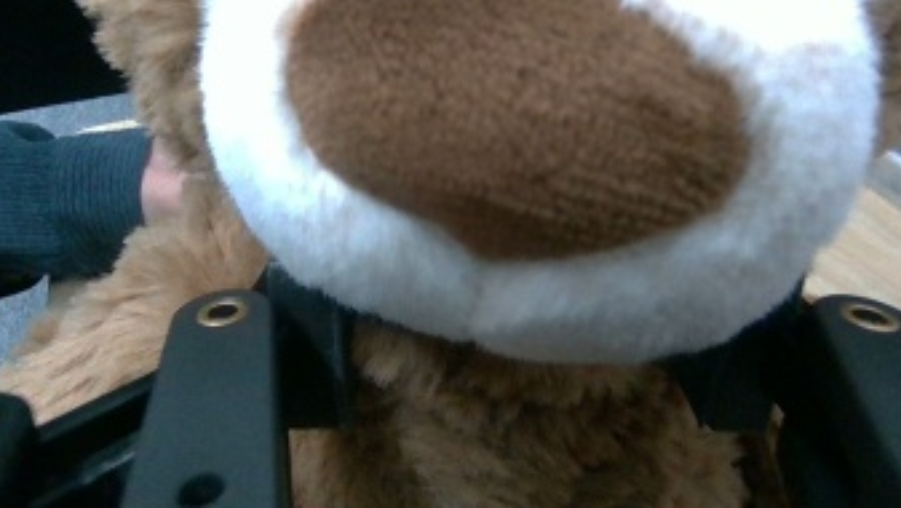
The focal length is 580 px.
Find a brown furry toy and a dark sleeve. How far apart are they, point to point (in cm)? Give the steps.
Brown furry toy: pixel (530, 92), depth ≈ 5.2 cm
Dark sleeve: pixel (9, 196), depth ≈ 29.0 cm
Offset in the image plane ≈ 22.8 cm
Depth offset = 29.0 - 5.2 = 23.8 cm
Distance = sqrt(offset in the image plane^2 + depth offset^2) = sqrt(22.8^2 + 23.8^2) = 33.0 cm
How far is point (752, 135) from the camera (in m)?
0.05
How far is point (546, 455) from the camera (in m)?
0.08
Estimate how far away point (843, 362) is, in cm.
6.2
